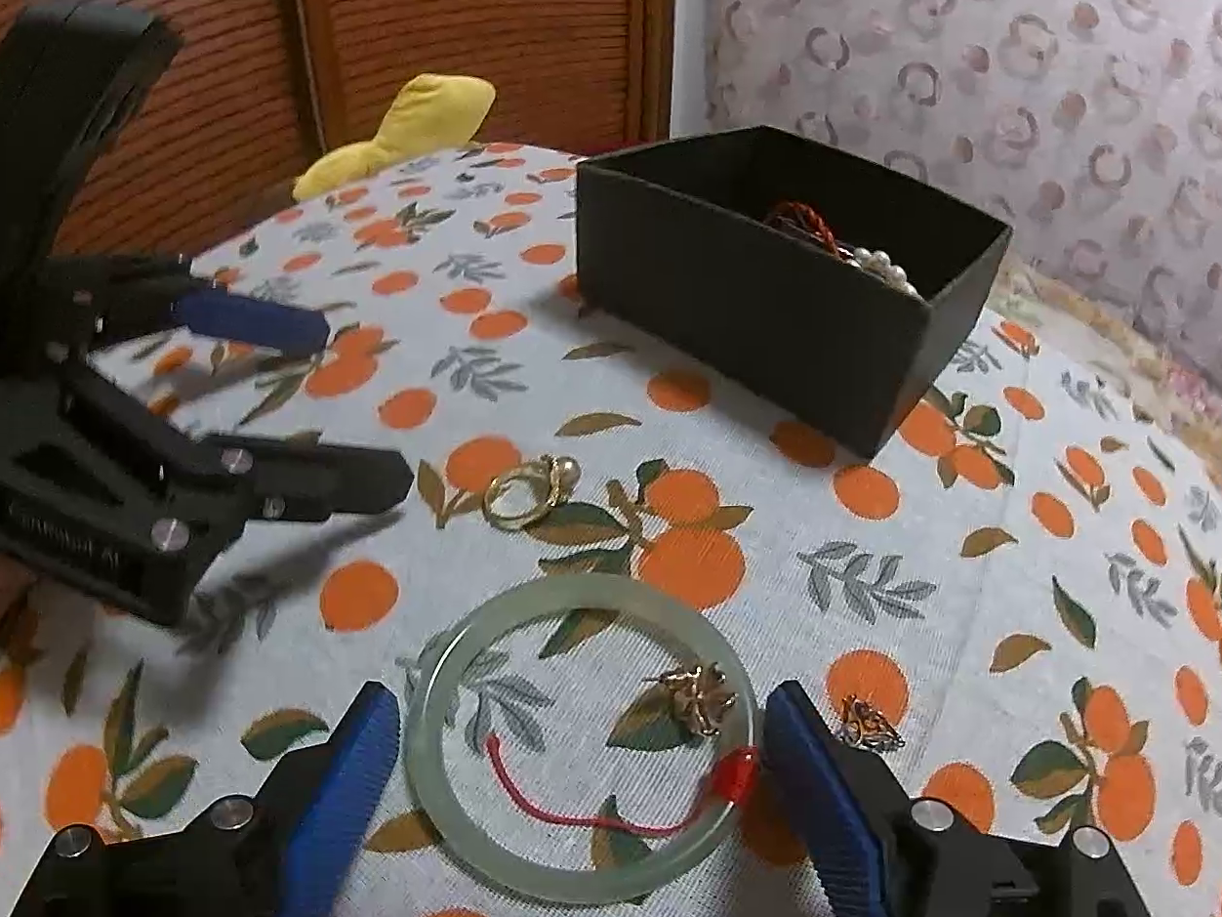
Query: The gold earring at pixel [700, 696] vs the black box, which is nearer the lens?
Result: the gold earring
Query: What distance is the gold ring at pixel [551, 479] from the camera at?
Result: roughly 15.9 centimetres
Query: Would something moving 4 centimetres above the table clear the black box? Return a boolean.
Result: false
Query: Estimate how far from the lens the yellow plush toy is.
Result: roughly 46.8 centimetres
